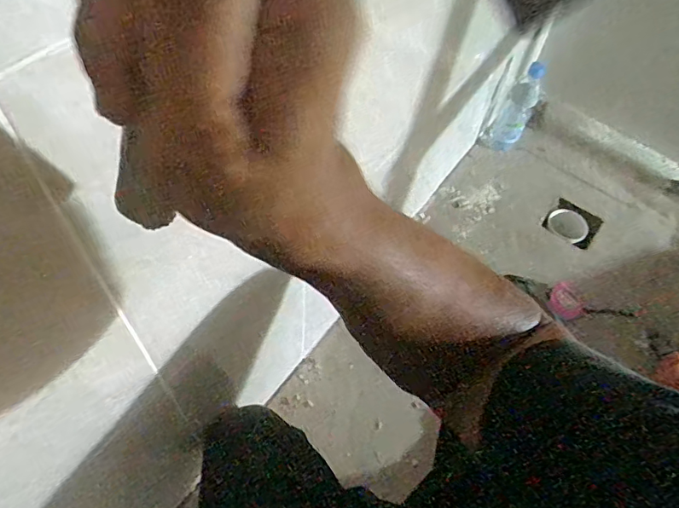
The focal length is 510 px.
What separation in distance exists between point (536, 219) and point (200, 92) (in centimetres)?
117.0

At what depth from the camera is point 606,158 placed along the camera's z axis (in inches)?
52.24

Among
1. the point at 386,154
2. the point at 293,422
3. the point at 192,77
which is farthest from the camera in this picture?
the point at 293,422

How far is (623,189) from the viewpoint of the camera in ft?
4.184

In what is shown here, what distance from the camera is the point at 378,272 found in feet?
0.827

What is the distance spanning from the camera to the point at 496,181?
1209 mm

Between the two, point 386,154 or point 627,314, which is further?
point 627,314

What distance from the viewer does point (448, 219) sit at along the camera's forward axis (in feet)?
3.851

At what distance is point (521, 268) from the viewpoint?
118.3 centimetres

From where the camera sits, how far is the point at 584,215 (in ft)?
3.982

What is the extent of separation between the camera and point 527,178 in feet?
4.037

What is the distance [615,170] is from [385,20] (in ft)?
2.994

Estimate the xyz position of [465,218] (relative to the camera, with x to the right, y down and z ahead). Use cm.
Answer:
(28.7, -8.1, 117.3)

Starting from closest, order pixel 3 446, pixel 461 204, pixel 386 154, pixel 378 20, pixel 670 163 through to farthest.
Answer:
pixel 3 446
pixel 378 20
pixel 386 154
pixel 461 204
pixel 670 163

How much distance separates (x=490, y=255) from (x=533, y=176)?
23.3cm

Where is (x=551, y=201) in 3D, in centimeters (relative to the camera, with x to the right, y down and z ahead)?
(49.7, -12.3, 120.7)

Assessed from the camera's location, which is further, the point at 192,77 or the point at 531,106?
the point at 531,106

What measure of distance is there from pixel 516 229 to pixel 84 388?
98.2cm

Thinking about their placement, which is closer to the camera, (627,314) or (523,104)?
(627,314)

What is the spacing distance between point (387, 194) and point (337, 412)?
1.374 ft

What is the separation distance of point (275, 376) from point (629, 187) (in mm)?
984

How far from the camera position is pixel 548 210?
120.9cm

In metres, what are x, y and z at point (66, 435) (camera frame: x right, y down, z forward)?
(-0.246, 0.164, 0.465)
